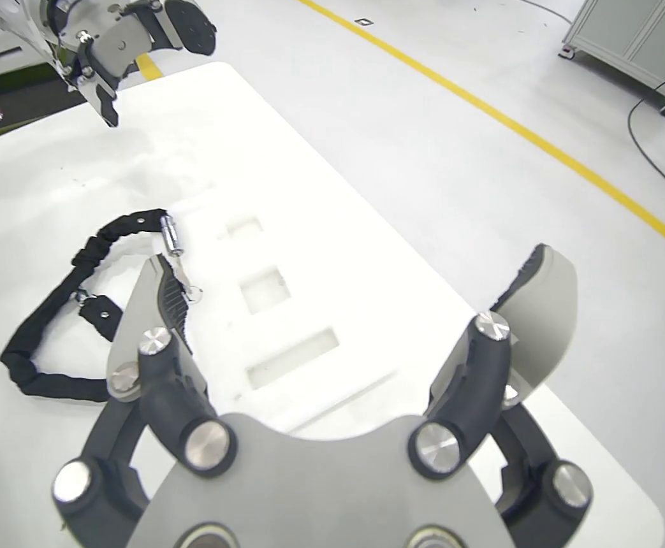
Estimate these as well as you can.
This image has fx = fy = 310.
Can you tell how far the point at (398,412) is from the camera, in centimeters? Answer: Around 33.4 centimeters
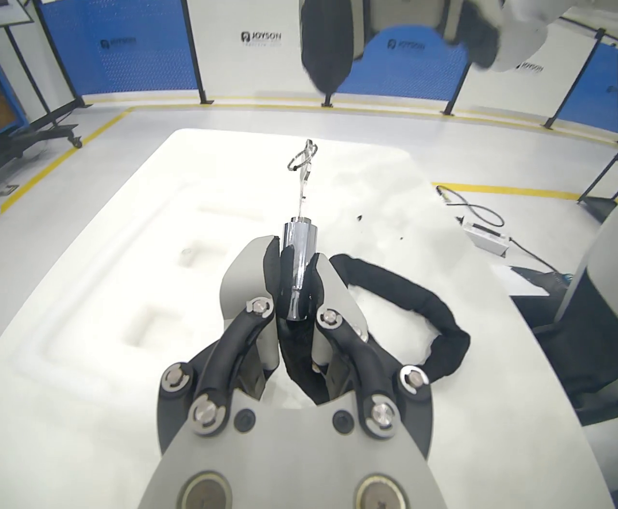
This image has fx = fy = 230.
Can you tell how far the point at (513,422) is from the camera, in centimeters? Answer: Around 19.0 centimeters
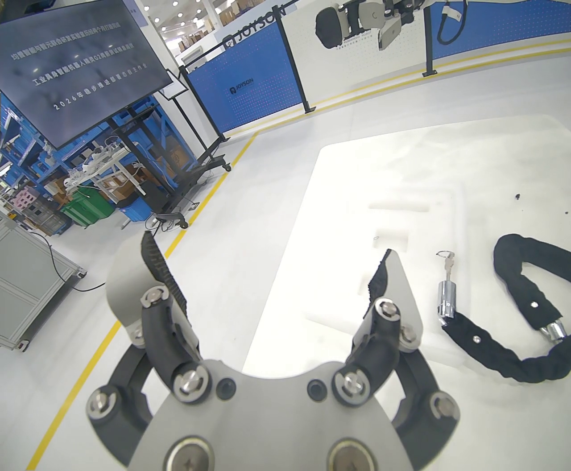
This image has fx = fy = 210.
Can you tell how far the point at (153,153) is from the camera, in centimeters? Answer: Around 253.4 centimeters
